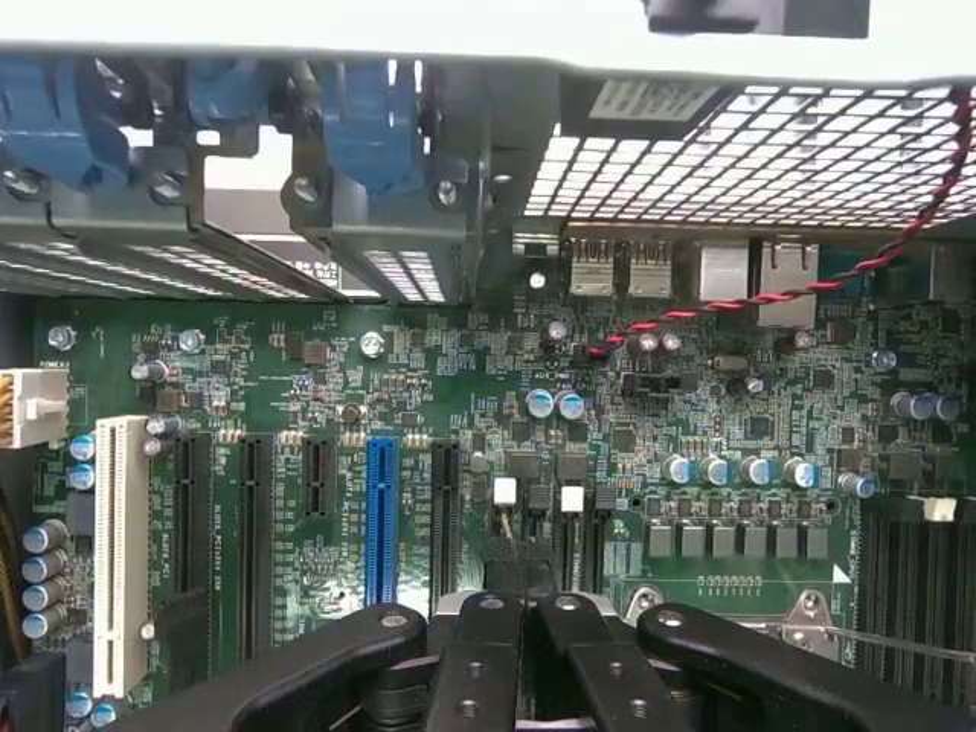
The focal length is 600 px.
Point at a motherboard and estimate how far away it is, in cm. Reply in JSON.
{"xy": [330, 449], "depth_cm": 19.0}
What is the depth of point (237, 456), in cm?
19.7
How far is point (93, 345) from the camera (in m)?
0.195
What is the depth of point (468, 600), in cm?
11.2
